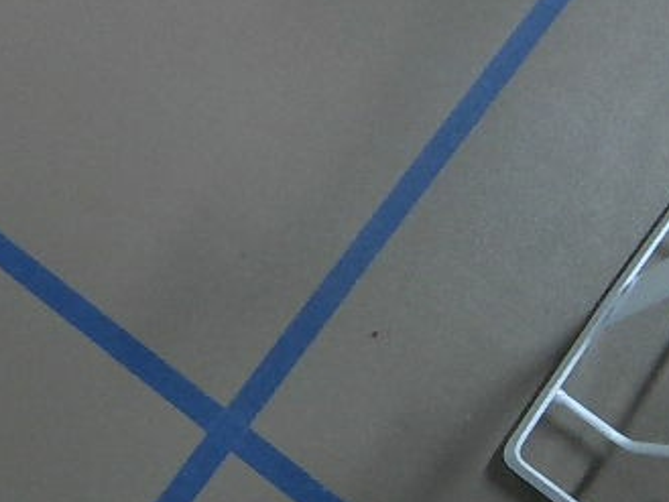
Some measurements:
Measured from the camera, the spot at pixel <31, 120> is 34.5 centimeters away.
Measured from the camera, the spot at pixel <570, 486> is 32.6 centimeters away.
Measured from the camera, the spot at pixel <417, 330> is 33.7 centimeters away.
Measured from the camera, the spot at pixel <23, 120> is 34.4 centimeters away.
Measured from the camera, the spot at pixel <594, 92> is 36.8 centimeters away.
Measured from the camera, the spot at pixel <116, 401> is 32.1 centimeters away.
